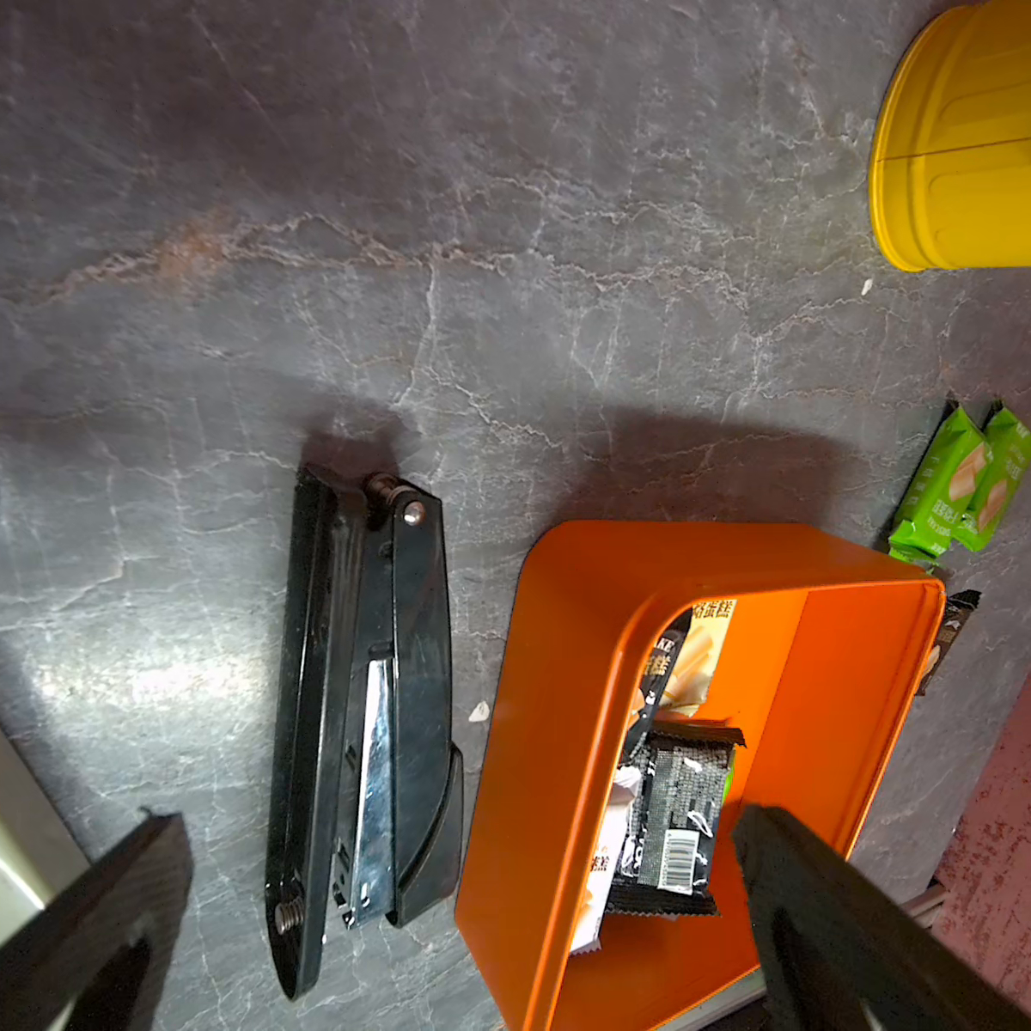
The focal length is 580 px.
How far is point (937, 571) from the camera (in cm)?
37.7
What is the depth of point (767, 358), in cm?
23.9
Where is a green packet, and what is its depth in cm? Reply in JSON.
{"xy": [1013, 445], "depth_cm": 33.9}
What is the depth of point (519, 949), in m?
0.20
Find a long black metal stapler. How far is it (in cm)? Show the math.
Position in the image: (371, 771)
Edges: (276, 730), (452, 743)
Size in the image = √((452 − 276)² + (743 − 730)²) = 176 px
Physical size ≈ 5.4 cm
Depth = focal length × physical size ÷ size in the image = 580 × 5.4 ÷ 176 = 17.8 cm
